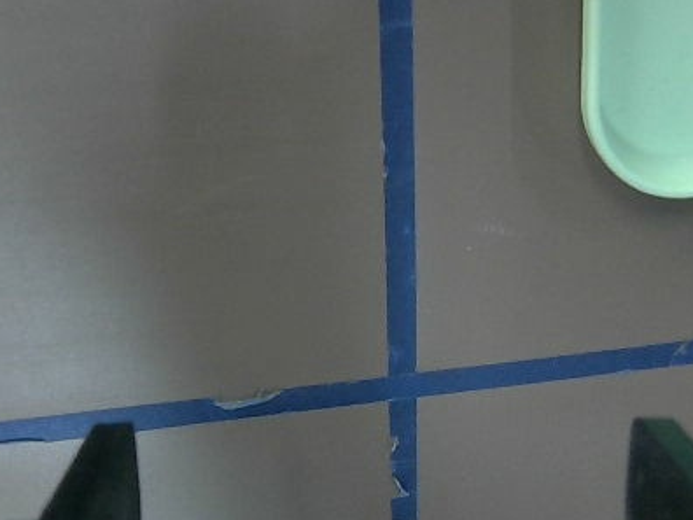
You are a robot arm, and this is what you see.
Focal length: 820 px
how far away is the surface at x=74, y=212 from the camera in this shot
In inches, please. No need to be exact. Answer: about 10 in
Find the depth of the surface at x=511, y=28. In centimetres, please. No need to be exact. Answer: about 24 cm
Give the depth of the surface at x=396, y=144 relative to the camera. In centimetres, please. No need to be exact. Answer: about 25 cm
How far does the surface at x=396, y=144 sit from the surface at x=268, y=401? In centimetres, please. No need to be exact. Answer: about 10 cm
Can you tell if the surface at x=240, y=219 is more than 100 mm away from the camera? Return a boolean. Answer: true
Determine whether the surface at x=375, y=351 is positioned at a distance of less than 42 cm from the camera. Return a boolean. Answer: true
